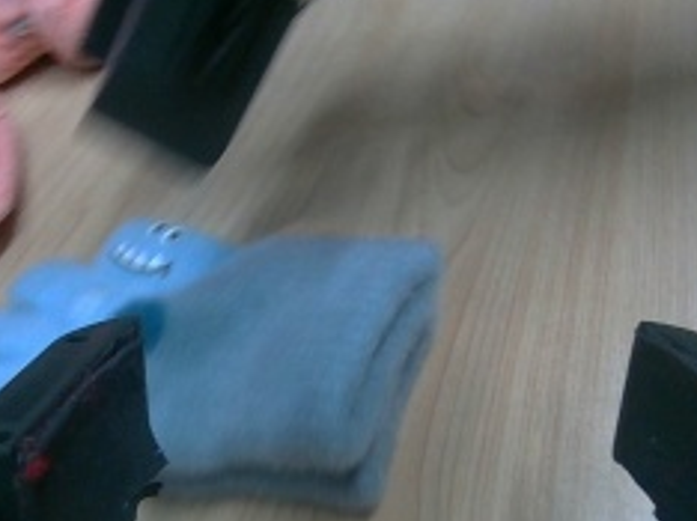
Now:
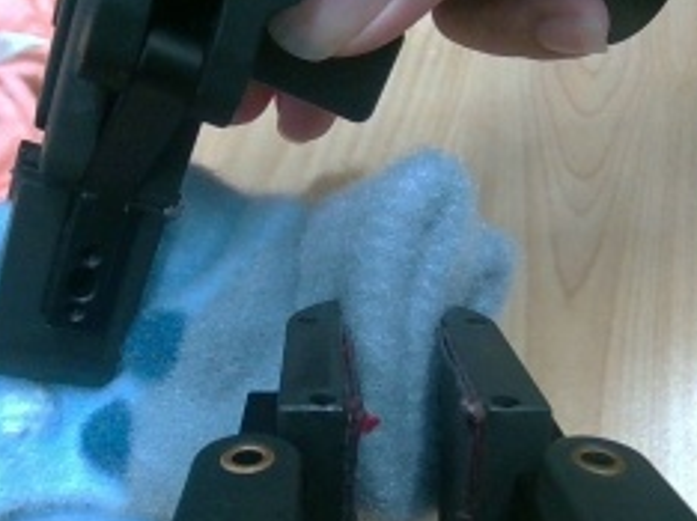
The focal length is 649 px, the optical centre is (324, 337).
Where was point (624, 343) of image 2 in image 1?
[472, 331]
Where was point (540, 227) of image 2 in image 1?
[409, 216]
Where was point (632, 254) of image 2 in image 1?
[497, 244]
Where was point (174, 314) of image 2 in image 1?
moved
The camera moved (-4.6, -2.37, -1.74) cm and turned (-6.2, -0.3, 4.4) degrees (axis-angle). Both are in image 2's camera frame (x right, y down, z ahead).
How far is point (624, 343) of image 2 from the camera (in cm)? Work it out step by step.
Same point in image 1: (472, 331)
Lens distortion: small
Corrected for the turn = (472, 331) rotated by (6.2, 0.3, -4.4) degrees = (473, 249)
Parallax in x = 473 − 624 = -151 px
Pixels from centre = 473 − 324 = 149 px
Depth = (focal length × move right − pixels from centre × move ahead) / parallax = (649 × (-4.6) − 149 × (-1.74)) / (-151) = (-2985.4 − (-259.26)) / (-151) = -2726.14 / (-151) = 18.1 cm
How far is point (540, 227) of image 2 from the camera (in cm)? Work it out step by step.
Same point in image 1: (409, 216)
Lens distortion: small
Corrected for the turn = (409, 216) rotated by (6.2, 0.3, -4.4) degrees = (402, 135)
Parallax in x = 402 − 540 = -138 px
Pixels from centre = 402 − 324 = 78 px
Depth = (focal length × move right − pixels from centre × move ahead) / parallax = (649 × (-4.6) − 78 × (-1.74)) / (-138) = (-2985.4 − (-135.72)) / (-138) = -2849.68 / (-138) = 20.6 cm
